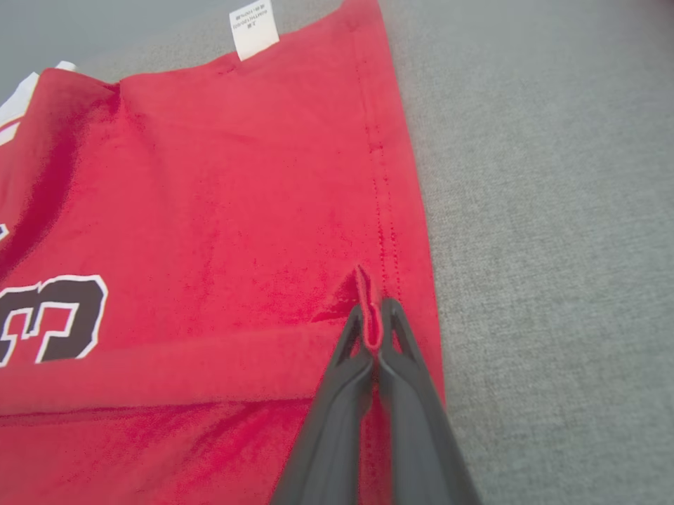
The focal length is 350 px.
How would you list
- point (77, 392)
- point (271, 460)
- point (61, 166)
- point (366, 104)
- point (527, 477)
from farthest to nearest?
point (61, 166), point (366, 104), point (77, 392), point (271, 460), point (527, 477)

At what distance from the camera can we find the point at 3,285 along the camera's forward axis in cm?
18.0

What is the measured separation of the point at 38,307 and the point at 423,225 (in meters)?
0.174

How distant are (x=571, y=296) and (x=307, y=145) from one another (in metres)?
0.121

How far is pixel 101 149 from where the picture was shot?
209mm

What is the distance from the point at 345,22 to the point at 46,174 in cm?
17.4

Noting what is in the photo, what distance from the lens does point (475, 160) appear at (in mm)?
134

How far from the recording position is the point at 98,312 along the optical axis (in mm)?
153

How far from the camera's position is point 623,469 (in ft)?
0.259

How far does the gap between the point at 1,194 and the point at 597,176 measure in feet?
0.902

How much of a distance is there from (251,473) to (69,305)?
11.5 cm

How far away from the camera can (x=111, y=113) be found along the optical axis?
0.718 feet

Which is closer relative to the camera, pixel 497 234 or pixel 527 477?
pixel 527 477

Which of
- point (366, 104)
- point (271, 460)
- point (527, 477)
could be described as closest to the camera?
point (527, 477)

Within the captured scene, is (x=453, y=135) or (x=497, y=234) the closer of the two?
(x=497, y=234)

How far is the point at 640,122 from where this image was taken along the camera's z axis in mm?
121

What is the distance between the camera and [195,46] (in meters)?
0.258

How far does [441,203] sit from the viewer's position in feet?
0.424

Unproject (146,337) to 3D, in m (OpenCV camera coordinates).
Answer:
(-0.073, 0.033, 0.139)

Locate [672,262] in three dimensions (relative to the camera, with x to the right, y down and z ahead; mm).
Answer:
(104, 3, 96)

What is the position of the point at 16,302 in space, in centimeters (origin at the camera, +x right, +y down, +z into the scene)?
(-14.9, 2.4, 17.1)

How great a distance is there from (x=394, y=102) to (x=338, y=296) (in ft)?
0.303

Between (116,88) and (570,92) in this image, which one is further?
(116,88)
